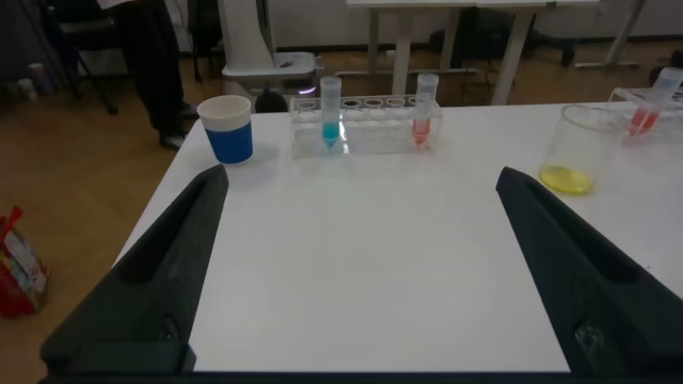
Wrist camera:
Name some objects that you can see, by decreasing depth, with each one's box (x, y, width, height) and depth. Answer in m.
black chair: [430, 6, 145, 62], 3.064 m
white table: [575, 0, 71, 68], 2.867 m
black chair: [188, 0, 34, 81], 2.673 m
black chair: [37, 0, 84, 115], 2.446 m
white table: [346, 0, 254, 106], 1.793 m
clear plastic test tube: [630, 67, 53, 70], 0.564 m
clear plastic test tube: [413, 74, 26, 71], 0.502 m
clear plastic test tube: [320, 77, 22, 71], 0.490 m
blue and white paper cup: [197, 95, 56, 69], 0.480 m
glass beaker: [539, 105, 86, 90], 0.432 m
white table: [122, 106, 561, 265], 0.392 m

